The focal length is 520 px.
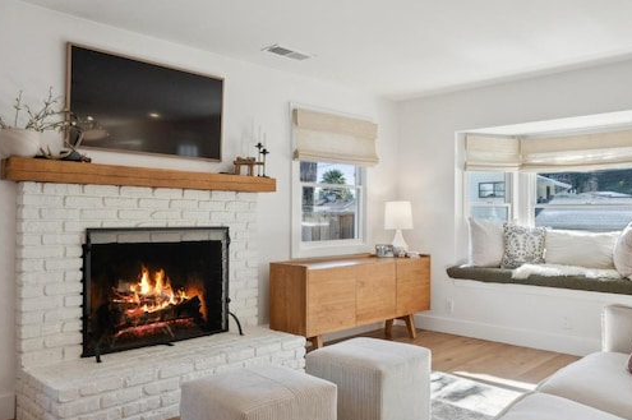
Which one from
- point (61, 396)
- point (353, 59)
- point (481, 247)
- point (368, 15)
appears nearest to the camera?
point (61, 396)

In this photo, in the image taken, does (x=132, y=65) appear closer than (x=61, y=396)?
No

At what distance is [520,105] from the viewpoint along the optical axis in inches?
188

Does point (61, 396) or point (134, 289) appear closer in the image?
point (61, 396)

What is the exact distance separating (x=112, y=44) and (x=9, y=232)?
55.2 inches

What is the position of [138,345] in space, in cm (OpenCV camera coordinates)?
(-118, 91, 358)

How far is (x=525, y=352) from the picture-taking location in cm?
442

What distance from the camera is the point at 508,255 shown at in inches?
200

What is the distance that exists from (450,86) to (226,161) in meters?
2.34

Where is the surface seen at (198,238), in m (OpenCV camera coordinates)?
(-0.87, 0.21, 3.97)

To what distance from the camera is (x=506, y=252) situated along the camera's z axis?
16.8 feet

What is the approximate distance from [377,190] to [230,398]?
372cm

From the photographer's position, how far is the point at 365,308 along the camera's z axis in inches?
179

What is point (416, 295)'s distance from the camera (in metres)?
5.06

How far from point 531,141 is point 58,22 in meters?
4.35

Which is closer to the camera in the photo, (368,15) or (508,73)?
(368,15)

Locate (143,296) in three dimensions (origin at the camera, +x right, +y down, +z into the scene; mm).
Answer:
(-1220, 619, 3807)

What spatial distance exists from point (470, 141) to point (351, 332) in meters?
2.30

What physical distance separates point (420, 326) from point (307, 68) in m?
2.87

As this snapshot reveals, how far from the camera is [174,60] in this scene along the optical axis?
3.99m

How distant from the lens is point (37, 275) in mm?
3219

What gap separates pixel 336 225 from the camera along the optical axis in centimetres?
519

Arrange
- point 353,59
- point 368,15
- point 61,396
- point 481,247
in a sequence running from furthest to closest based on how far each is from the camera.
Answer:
point 481,247
point 353,59
point 368,15
point 61,396
